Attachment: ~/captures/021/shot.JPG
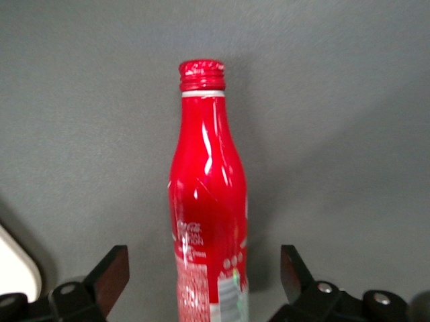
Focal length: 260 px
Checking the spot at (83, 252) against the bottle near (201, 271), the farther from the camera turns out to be the spot at (83, 252).
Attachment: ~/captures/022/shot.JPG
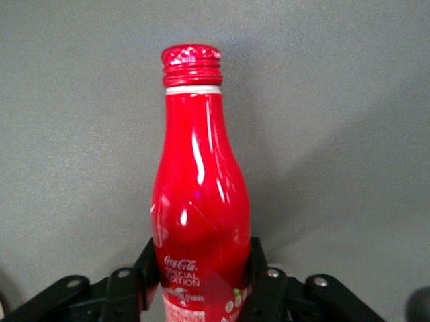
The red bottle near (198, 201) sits 11.2 cm from the camera.
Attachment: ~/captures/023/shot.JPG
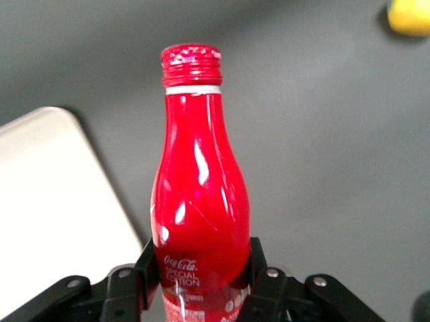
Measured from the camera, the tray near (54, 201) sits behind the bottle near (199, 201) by 27.8 cm.
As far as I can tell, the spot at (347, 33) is 35.9 cm from the camera.
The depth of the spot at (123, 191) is 38.5 cm.
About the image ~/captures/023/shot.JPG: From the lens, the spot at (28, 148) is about 37.4 cm away.
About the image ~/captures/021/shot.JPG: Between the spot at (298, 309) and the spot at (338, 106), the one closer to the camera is the spot at (298, 309).
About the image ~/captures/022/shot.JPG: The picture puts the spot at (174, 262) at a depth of 11.8 cm.
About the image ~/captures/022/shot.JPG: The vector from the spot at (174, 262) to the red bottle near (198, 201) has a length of 3.2 cm.
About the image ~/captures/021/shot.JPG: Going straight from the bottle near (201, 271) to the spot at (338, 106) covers 14.0 cm.
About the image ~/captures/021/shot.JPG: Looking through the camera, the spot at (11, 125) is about 18.4 cm away.
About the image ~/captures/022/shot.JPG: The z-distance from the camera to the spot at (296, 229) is 15.9 cm.
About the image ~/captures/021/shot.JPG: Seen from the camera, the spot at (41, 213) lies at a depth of 19.7 cm.
